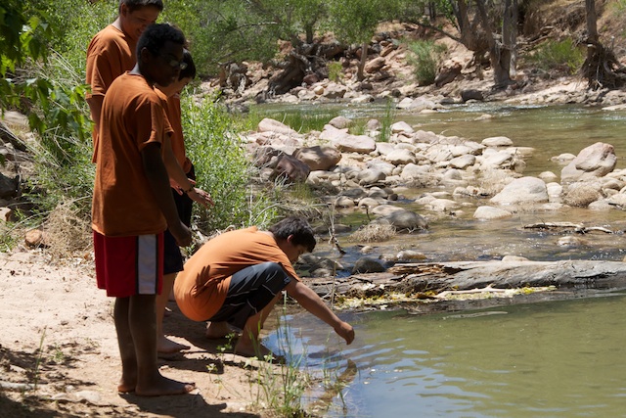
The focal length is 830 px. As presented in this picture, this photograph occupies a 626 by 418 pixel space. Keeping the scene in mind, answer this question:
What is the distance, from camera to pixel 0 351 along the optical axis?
3676 millimetres

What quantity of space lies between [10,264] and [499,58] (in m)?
24.5

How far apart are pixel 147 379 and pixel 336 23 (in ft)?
101

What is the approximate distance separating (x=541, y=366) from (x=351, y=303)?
1.61 m

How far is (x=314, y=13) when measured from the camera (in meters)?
35.7

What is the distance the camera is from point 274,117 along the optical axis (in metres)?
18.4

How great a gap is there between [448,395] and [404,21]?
29776 mm

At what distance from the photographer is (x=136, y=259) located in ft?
10.3

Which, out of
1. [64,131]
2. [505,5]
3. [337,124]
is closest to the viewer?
[64,131]

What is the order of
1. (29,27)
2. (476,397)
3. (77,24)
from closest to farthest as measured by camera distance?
(29,27)
(476,397)
(77,24)

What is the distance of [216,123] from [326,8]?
99.8 feet

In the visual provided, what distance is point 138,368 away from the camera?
332cm

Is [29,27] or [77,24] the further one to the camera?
[77,24]

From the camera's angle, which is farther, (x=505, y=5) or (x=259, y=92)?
(x=259, y=92)

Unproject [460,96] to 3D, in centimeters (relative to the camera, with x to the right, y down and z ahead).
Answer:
(495, -378, 2791)

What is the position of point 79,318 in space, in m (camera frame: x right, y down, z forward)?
(-1.25, 0.59, 4.44)

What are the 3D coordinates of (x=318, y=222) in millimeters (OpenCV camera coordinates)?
(58, 148, 8977)

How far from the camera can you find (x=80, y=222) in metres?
6.25

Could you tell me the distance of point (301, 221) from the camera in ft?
14.0

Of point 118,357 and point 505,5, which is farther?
point 505,5

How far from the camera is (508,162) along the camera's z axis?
13.1 metres

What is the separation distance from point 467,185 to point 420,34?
26953 millimetres

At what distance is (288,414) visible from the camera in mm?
3336
